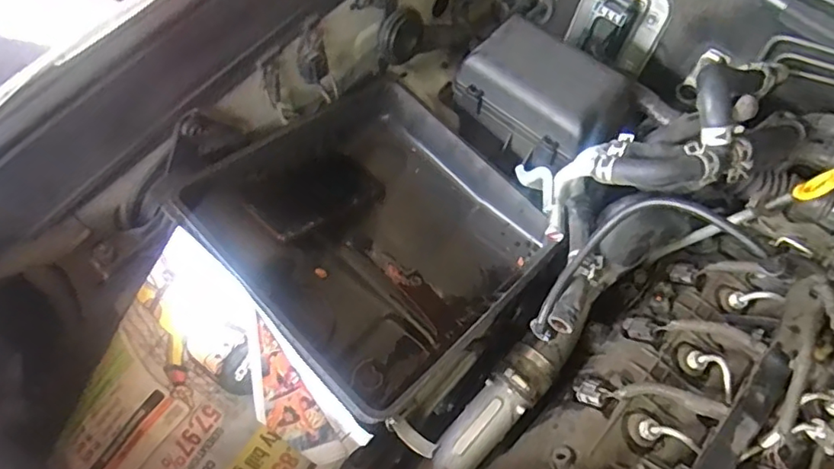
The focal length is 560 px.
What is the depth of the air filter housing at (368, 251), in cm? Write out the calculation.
Edges: (242, 155), (441, 379)
Real size ≈ 33.5 cm
Size in the image = √((441 - 242)² + (379 - 155)²) = 300 px
Distance from the camera = focal length × real size / size in the image = 560 × 33.5 / 300 = 62.5 cm
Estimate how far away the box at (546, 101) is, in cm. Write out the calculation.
Edges: (469, 53), (616, 134)
Real size ≈ 19.9 cm
Size in the image = √((616 - 469)² + (134 - 53)²) = 168 px
Distance from the camera = focal length × real size / size in the image = 560 × 19.9 / 168 = 66.3 cm
